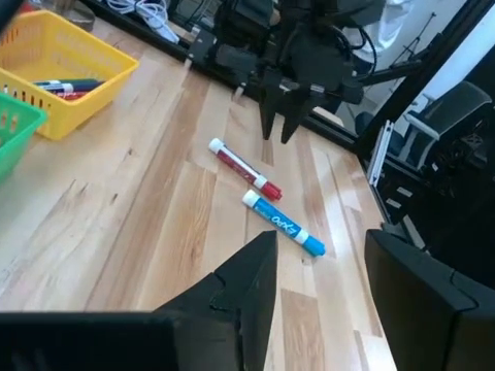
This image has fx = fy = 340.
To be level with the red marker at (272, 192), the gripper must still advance 32.9 cm.
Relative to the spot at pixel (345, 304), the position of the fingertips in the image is higher.
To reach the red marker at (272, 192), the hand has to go left.
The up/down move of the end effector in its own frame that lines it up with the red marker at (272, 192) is 10.4 cm down.
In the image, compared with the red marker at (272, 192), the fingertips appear lower.
